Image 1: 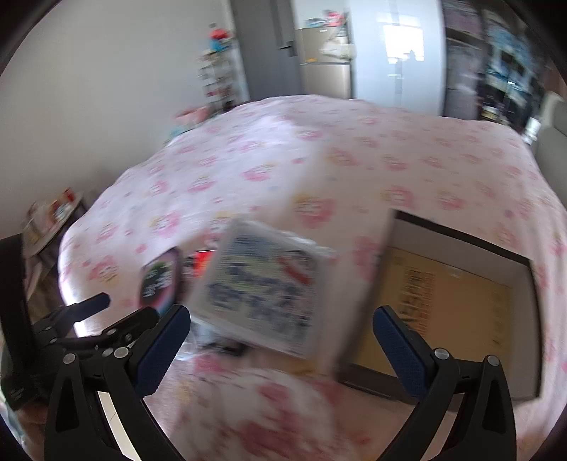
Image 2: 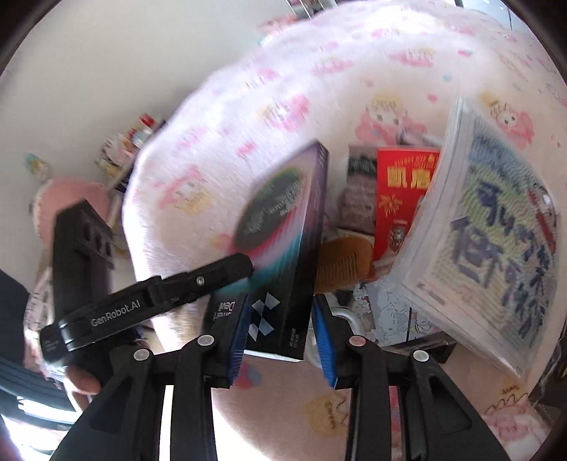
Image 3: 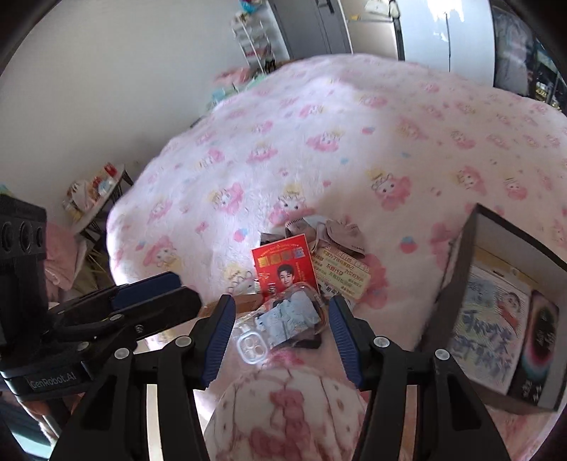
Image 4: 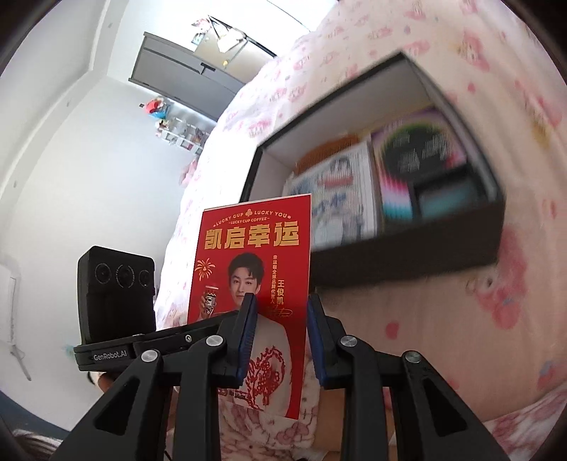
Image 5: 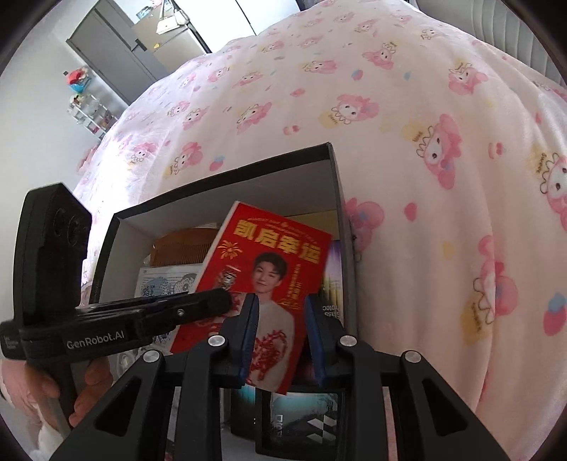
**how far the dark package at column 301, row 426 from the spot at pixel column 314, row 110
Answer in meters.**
0.399 m

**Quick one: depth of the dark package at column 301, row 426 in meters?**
0.128 m

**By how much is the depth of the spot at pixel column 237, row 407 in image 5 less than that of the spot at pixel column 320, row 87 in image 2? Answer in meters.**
0.144 m

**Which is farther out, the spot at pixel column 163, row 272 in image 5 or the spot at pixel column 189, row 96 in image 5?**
the spot at pixel column 189, row 96 in image 5

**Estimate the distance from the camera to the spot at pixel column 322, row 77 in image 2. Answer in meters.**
0.308 m

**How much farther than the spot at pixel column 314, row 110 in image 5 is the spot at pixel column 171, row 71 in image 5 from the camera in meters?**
1.069 m

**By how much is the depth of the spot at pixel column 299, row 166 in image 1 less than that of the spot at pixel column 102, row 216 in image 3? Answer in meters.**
0.518 m

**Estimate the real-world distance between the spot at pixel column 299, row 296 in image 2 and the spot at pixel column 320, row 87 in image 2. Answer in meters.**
0.347 m

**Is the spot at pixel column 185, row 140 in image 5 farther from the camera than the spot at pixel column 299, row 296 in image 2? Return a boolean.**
true

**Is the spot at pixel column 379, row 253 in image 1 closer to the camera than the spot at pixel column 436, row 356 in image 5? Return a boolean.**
false

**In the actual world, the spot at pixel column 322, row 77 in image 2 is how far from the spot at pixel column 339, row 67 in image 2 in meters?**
0.043 m

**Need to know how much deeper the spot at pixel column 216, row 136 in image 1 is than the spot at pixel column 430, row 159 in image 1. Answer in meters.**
0.266 m

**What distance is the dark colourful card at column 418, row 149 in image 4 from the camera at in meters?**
0.186 m

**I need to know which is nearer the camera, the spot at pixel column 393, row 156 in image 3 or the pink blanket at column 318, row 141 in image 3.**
the spot at pixel column 393, row 156 in image 3

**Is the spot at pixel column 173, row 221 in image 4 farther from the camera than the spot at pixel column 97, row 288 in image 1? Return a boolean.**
true

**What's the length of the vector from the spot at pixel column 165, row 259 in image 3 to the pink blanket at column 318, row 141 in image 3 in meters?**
0.446 m

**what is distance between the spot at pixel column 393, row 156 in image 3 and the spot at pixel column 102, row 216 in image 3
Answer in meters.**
1.526 m

